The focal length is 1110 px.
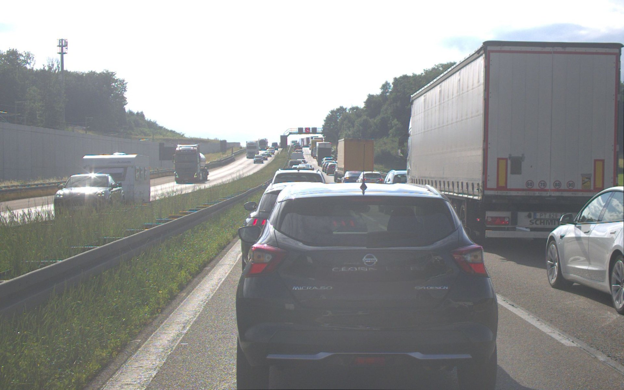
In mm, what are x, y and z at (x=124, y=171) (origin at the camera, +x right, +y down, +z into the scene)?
(-7862, -844, 47355)

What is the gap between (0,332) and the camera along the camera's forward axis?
25.8 feet

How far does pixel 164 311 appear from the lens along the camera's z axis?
12251 mm

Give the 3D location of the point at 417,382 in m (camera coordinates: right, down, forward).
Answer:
(0.71, 1.26, 7.36)

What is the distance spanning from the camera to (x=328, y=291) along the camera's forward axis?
7052 mm

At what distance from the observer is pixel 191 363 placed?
360 inches

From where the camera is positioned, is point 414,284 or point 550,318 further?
point 550,318

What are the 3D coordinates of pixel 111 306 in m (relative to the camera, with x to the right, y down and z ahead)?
(-1.86, 1.08, 10.42)

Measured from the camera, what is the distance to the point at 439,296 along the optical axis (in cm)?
700

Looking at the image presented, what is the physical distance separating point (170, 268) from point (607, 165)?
9723 millimetres

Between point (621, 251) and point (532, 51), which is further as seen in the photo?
point (532, 51)

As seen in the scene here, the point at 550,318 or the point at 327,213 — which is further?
the point at 550,318

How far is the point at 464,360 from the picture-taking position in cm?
711

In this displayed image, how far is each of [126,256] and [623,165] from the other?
428 inches

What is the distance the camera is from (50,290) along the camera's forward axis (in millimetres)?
9438

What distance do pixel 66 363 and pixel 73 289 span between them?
2.82 feet

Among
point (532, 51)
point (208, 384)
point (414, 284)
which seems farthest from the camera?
point (532, 51)

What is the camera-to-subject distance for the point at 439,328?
6.96 m

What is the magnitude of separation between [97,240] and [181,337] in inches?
82.9

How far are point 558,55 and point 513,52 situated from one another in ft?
2.74

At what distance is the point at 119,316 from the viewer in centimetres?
1087

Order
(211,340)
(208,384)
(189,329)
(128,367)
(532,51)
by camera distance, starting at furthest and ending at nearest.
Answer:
(532,51), (189,329), (211,340), (128,367), (208,384)

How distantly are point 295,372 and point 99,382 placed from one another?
1.60 metres
